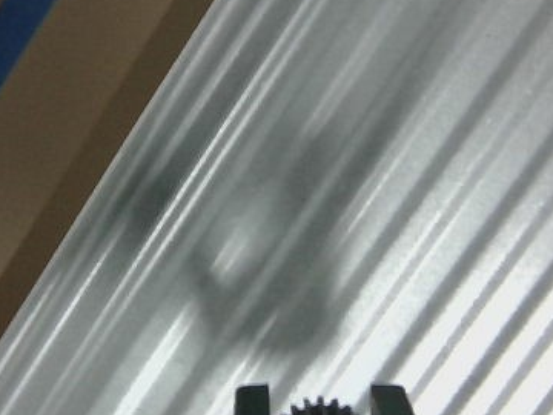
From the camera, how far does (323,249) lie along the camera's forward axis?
0.18 meters

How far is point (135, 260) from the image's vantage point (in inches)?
6.85

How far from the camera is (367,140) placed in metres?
0.17

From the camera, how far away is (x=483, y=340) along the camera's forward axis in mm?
184

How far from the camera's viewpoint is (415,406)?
0.612 ft

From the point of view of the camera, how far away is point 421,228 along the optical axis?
17.7 centimetres

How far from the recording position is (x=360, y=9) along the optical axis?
0.17 m

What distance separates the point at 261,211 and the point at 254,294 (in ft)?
0.07

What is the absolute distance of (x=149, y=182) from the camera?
0.17m

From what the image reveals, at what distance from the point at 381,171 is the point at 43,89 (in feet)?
0.27

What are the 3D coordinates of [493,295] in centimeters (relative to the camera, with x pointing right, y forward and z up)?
(5.5, 18.2, -2.2)

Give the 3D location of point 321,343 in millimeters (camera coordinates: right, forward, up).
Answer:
(11, 182, -34)

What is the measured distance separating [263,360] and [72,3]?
9.8 cm

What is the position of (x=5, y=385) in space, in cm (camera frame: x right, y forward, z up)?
(-6.7, 17.7, -4.4)

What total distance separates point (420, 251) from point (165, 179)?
0.214ft

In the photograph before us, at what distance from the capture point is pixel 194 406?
18.3cm

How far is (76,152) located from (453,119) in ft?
0.30

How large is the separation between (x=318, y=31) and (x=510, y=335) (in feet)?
0.30
